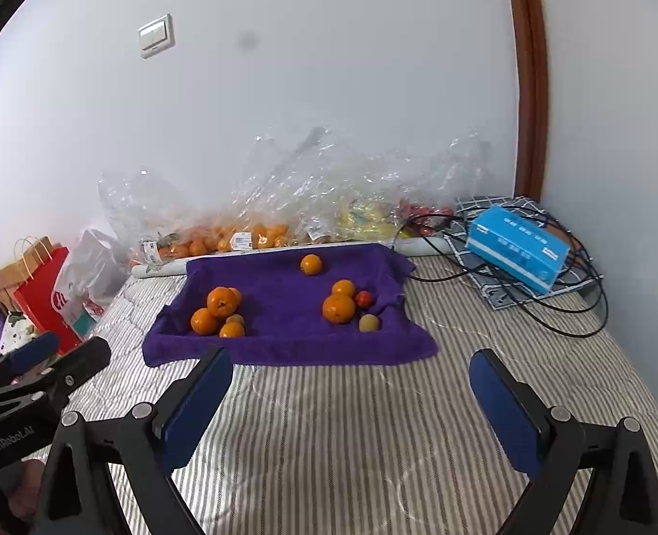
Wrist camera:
- i need the depth for point (501, 326)
Answer in cm.
- about 34.0 cm
- Say how far point (293, 346) is from point (161, 186). Answer in cm.
- about 42.5 cm
- What's the depth to point (161, 186) in cm?
- about 50.6 cm
- What is the true 3D distance from point (212, 244) to point (148, 261) in cm?
- about 15.2 cm
- Between point (289, 118) and point (293, 346), which is at greater depth?
- point (289, 118)
- What's the distance to point (212, 244) from the camera position in cm?
- about 61.6 cm
- Point (148, 261) nearer to the lens than point (429, 335)?
- nope
- How far are point (501, 326) and point (289, 118) from each other in cm?
- about 53.4 cm
